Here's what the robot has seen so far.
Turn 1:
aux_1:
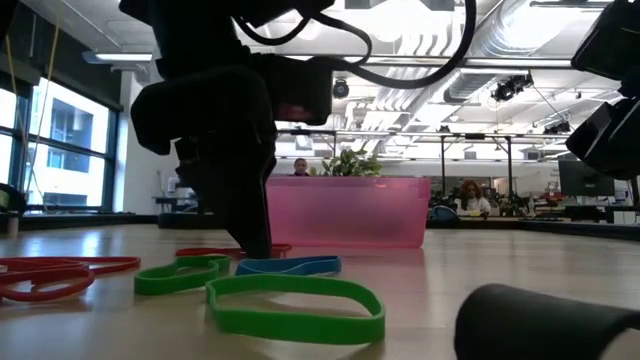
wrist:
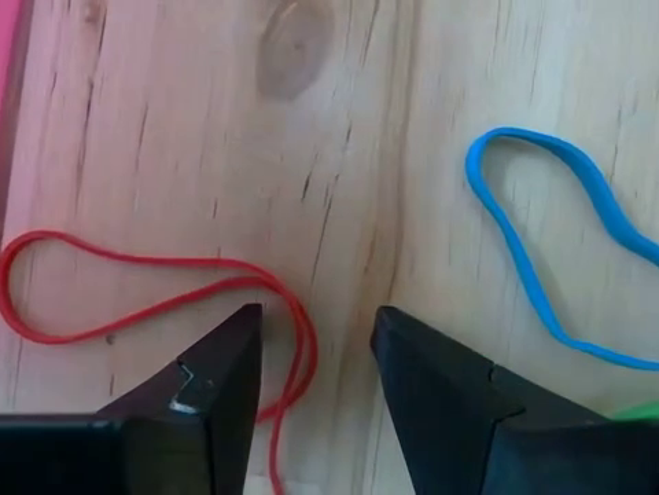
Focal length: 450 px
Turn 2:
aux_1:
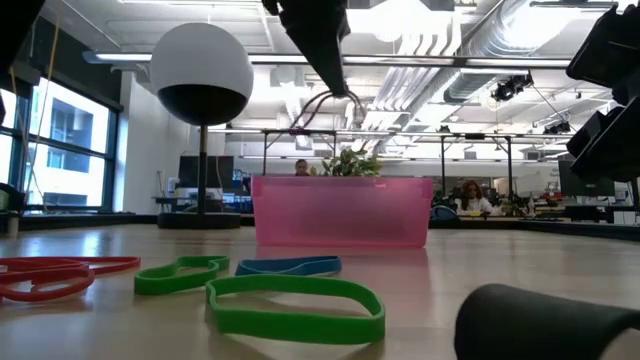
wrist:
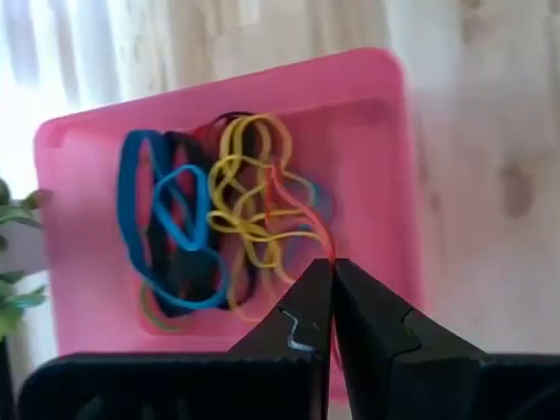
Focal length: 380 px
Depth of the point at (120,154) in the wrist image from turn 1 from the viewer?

Roughly 9.8 cm

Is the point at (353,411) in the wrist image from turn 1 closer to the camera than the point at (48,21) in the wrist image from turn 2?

Yes

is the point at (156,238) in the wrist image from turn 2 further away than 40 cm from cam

No

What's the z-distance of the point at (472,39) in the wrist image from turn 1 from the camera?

Roughly 10.2 cm

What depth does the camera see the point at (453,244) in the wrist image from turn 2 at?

Roughly 23.5 cm

